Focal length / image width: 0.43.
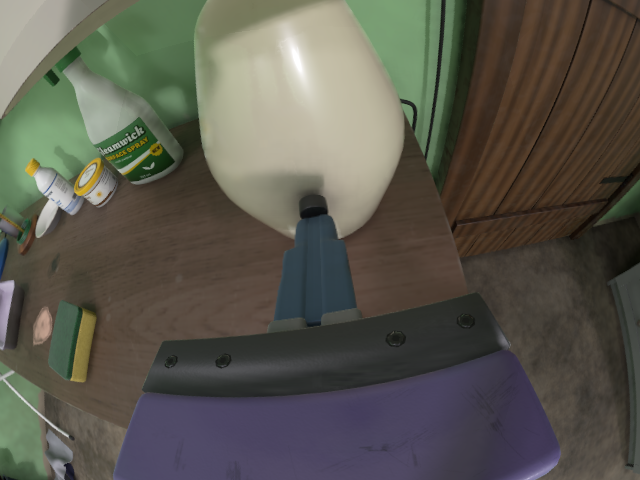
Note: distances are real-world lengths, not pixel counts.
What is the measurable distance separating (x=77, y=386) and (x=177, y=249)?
24.4 centimetres

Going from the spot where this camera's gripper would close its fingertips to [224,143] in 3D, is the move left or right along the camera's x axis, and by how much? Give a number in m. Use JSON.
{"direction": "left", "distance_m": 0.052}

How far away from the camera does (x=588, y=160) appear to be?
0.46 meters

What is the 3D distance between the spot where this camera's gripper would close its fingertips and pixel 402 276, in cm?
9.8

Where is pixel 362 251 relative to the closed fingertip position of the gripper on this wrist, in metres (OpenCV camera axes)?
(0.037, 0.011, 0.079)

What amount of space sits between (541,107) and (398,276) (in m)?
0.47

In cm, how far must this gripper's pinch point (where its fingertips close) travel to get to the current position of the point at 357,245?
8.9

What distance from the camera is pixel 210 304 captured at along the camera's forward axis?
23.6cm

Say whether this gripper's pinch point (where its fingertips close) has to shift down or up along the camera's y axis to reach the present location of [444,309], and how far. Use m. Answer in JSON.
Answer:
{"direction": "down", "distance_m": 0.018}

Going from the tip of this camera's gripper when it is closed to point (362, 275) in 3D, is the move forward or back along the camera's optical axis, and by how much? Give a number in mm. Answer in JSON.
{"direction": "forward", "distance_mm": 70}

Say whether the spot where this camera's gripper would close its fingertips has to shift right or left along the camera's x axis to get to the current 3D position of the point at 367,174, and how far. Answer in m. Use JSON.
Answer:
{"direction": "right", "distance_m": 0.028}

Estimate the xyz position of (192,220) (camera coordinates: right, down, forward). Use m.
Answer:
(-0.145, -0.022, 0.286)

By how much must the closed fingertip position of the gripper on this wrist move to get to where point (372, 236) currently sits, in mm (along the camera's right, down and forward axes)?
(47, -2, 84)

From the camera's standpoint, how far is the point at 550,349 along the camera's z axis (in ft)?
2.45

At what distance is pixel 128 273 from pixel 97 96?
0.706ft

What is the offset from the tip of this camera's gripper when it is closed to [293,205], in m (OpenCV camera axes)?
(-0.015, -0.019, 0.003)

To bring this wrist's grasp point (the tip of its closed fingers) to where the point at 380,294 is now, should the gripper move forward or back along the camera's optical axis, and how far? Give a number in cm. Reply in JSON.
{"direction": "forward", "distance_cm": 6.0}

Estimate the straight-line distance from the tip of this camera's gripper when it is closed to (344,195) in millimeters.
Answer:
29

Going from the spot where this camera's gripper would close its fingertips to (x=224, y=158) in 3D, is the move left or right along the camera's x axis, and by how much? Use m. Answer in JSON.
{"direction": "left", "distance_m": 0.054}

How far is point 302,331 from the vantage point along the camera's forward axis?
0.218 feet
